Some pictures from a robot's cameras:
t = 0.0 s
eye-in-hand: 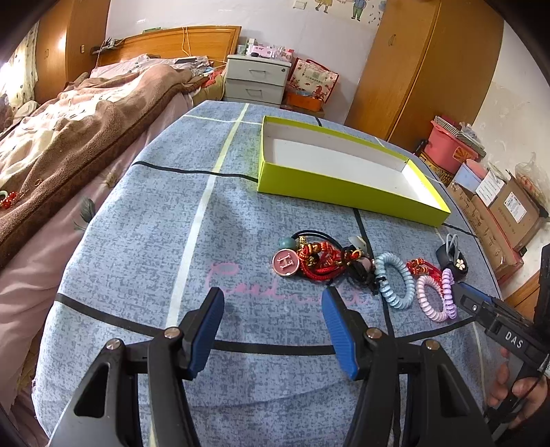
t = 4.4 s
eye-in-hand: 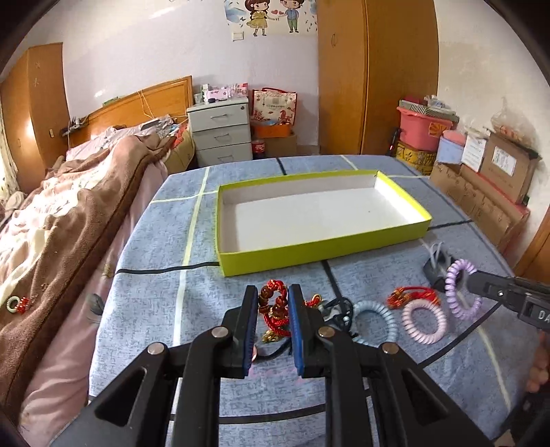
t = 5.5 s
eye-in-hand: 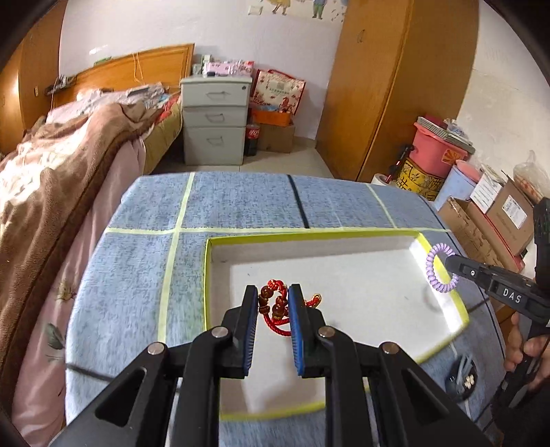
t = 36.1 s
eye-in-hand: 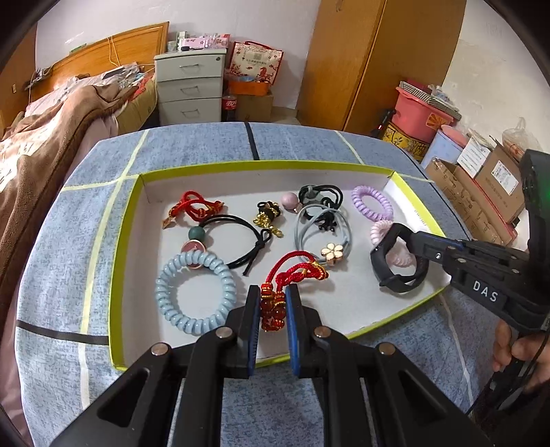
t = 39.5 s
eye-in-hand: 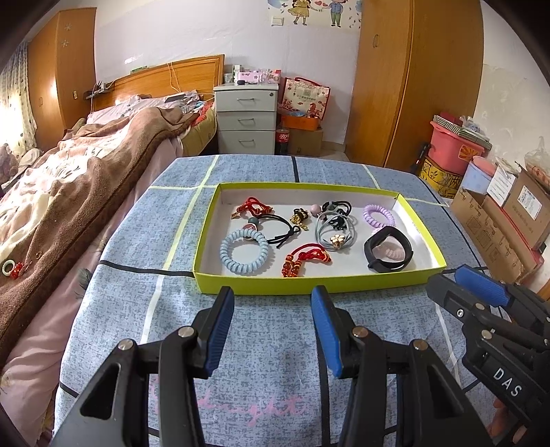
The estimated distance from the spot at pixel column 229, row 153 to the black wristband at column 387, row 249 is 53 inches.
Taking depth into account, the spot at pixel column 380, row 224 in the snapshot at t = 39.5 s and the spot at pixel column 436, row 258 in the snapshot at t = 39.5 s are 4 inches apart.
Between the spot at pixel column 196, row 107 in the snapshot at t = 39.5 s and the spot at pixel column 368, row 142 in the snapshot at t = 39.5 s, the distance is 46 inches.
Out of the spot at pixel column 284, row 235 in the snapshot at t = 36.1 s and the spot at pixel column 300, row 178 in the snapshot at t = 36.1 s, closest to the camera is the spot at pixel column 284, row 235 in the snapshot at t = 36.1 s.
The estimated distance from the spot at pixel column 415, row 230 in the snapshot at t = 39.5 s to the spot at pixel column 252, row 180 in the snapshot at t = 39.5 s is 10 inches.
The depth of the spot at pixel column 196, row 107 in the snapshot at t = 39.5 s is 47 inches.
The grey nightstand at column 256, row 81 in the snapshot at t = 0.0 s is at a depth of 42 inches.
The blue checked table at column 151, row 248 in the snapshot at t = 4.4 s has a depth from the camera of 10 inches.
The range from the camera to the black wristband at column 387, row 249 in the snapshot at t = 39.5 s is 9 inches.
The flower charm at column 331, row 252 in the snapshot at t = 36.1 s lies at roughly 6 inches from the camera.
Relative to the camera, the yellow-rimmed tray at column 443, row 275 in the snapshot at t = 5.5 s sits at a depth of 8 inches.
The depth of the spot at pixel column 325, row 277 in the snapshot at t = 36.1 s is 5 inches.
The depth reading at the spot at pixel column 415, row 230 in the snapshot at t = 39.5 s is 10 inches.
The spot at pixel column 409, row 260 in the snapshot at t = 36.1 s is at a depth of 7 inches.
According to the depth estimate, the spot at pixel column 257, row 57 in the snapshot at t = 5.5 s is 44 inches from the camera.
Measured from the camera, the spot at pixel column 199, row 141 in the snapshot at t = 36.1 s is 10 inches away.
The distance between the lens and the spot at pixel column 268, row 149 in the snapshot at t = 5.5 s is 59 inches.
